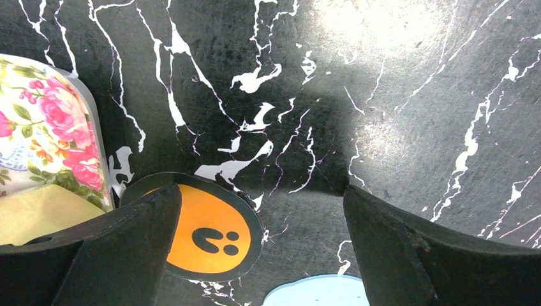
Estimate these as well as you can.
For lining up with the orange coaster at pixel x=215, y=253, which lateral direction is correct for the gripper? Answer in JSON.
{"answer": "left"}
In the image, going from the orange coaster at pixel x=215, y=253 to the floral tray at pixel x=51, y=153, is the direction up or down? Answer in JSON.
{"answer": "up"}
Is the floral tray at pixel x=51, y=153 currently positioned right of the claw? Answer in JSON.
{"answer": false}
